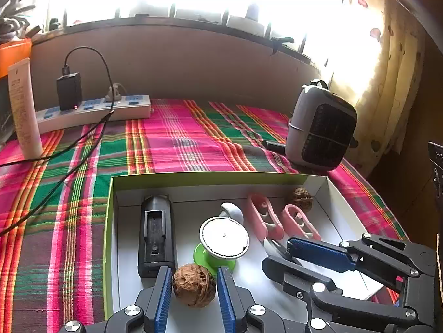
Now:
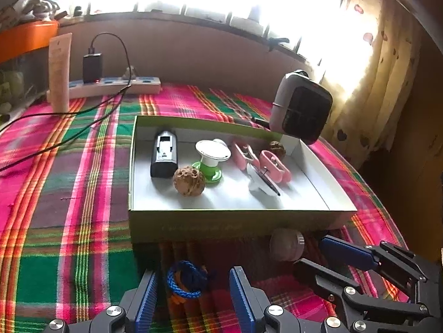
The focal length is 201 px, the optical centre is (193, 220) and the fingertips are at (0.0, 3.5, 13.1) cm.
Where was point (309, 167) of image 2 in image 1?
[336, 213]
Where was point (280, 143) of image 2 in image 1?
[306, 190]
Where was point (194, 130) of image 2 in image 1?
[196, 187]
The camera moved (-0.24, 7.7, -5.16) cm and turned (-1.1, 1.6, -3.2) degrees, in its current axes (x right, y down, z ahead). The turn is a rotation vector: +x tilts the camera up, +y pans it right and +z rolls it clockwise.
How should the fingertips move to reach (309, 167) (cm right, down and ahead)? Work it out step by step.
Match in image 1: (336, 213)
Lens distortion: too large to triangulate
Depth by eye ≈ 25.2 cm
Right of the camera ≈ 16.9 cm
Down from the camera ≈ -7.8 cm
Offset = (right, down, depth) - fingertips = (16.9, -7.8, 25.2) - (0.0, 3.5, 13.1) = (16.9, -11.3, 12.1) cm
Between the fingers? no
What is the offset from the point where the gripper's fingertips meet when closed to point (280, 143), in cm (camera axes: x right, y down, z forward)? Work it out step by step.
Match in image 1: (306, 190)
Lens distortion: too large to triangulate
Depth by eye ≈ 24.2 cm
Right of the camera ≈ 11.8 cm
Down from the camera ≈ -10.5 cm
Offset = (right, down, depth) - fingertips = (11.8, -10.5, 24.2) - (0.0, 3.5, 13.1) = (11.8, -14.0, 11.1) cm
Between the fingers? no
